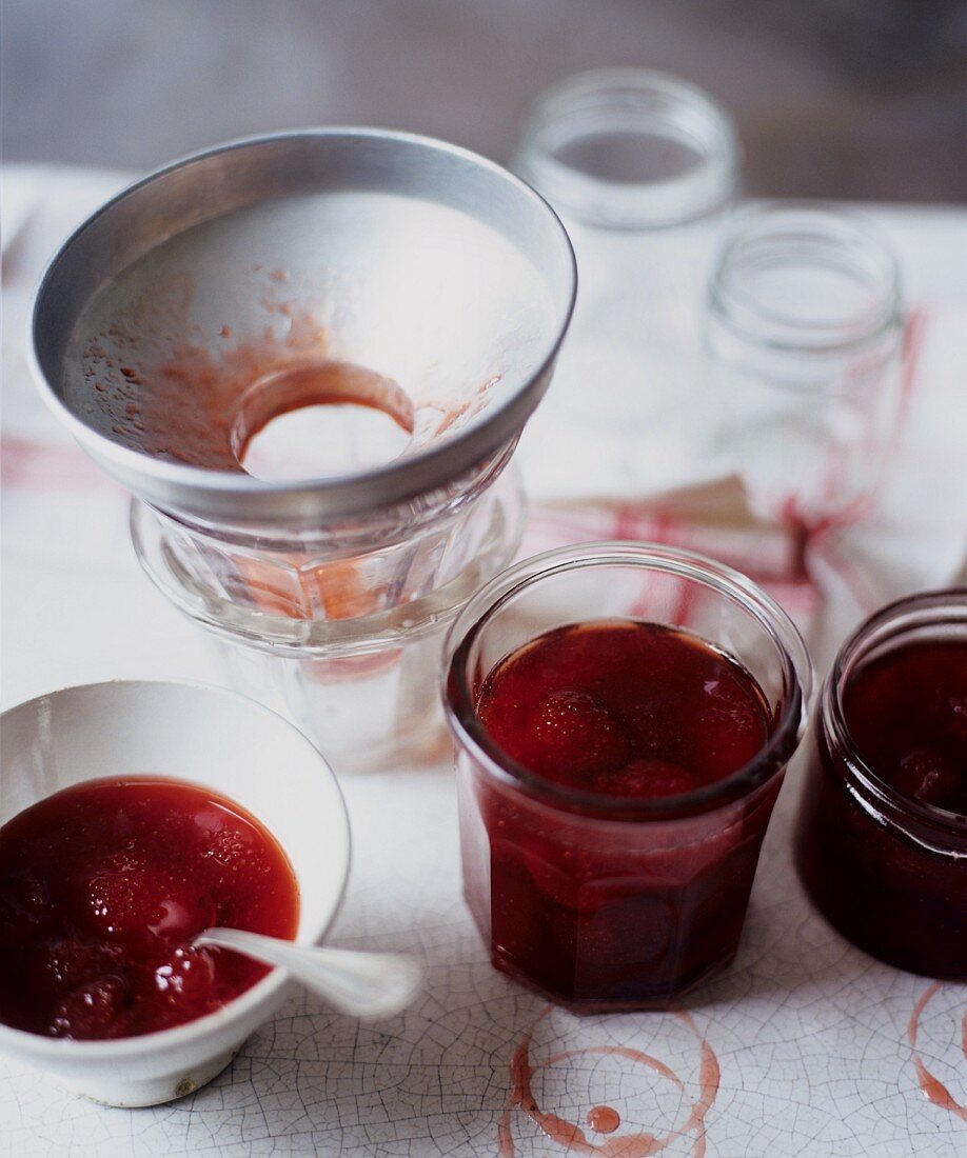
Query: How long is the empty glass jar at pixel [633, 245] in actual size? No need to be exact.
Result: approx. 15 centimetres
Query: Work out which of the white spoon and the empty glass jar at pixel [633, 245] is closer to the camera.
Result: the white spoon
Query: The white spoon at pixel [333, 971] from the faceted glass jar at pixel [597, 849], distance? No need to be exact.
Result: approx. 7 centimetres
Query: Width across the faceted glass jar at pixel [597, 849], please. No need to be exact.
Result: approx. 8 centimetres
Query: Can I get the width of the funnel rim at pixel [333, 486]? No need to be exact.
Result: approx. 12 centimetres
